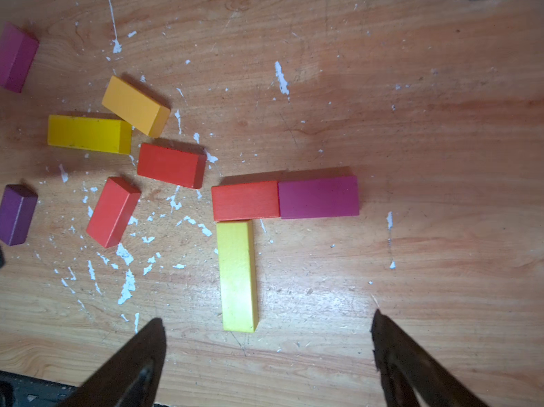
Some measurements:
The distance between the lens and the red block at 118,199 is 8.7 in.
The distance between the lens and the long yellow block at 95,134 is 8.8 in.
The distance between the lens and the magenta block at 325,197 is 7.0 in.
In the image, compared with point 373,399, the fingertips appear higher.
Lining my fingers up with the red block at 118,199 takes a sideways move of 5.7 in left.
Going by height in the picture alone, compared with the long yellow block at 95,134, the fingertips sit lower.
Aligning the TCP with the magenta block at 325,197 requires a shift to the right.
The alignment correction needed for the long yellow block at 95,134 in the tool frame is 6.7 in left and 1.5 in up.
